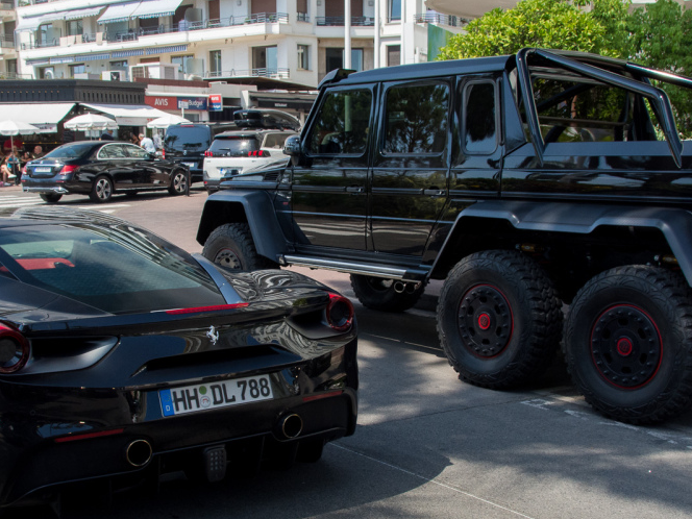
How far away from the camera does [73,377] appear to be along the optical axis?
11.6 feet

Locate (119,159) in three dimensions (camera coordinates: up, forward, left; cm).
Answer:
(270, 2620, 616)

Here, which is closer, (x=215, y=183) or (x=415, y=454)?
(x=415, y=454)

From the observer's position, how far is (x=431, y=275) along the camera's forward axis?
6.95 metres

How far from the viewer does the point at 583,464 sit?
16.2ft

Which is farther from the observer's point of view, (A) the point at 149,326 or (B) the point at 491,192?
(B) the point at 491,192

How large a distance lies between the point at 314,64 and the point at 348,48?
24.4m

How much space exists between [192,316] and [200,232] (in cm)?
534

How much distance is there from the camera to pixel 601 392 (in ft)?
19.0

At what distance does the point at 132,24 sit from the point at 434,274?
61.7 m

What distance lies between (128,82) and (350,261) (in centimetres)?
4270

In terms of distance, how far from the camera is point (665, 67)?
42.4 feet

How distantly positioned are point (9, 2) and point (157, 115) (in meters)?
40.5

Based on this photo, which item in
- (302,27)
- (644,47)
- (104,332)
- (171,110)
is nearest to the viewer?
(104,332)

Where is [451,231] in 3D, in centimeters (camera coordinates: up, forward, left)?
(19, 664, -72)

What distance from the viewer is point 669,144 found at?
222 inches

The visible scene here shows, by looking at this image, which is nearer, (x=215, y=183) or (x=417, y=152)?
(x=417, y=152)

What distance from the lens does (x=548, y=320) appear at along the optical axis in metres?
6.15

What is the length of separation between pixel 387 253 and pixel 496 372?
150cm

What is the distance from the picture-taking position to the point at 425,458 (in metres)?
4.97

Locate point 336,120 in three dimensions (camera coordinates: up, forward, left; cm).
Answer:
(113, 793, 8)

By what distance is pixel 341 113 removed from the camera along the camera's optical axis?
7.88m

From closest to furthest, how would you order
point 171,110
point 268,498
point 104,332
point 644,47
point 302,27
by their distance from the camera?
point 104,332 < point 268,498 < point 644,47 < point 171,110 < point 302,27
